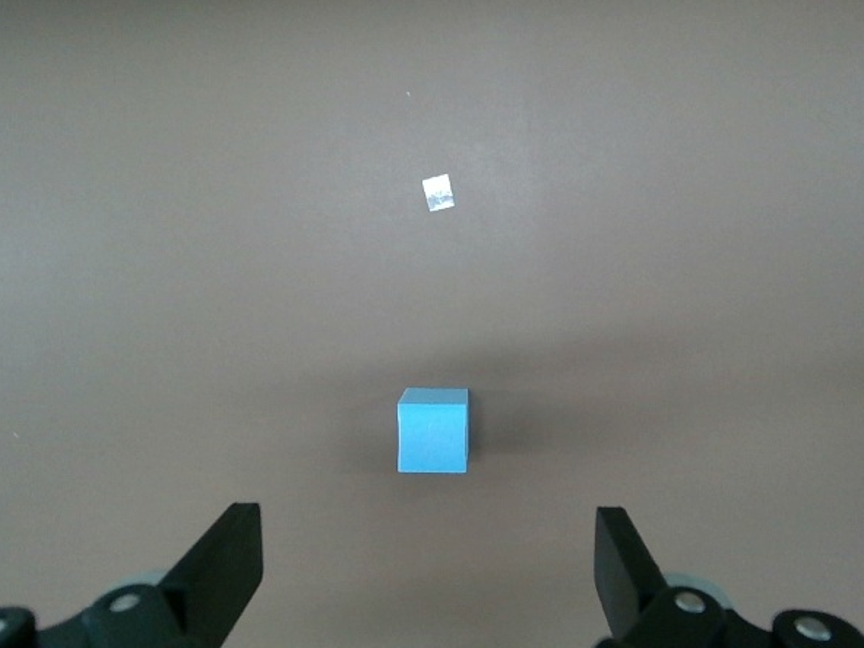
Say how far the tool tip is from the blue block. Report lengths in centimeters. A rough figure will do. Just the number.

32

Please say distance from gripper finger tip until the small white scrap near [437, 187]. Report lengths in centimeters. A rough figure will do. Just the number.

40

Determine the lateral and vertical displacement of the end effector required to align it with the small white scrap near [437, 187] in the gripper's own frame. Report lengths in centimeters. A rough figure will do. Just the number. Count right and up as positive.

(-2, 14)

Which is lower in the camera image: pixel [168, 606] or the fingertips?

pixel [168, 606]

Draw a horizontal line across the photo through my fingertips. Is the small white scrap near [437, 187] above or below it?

above

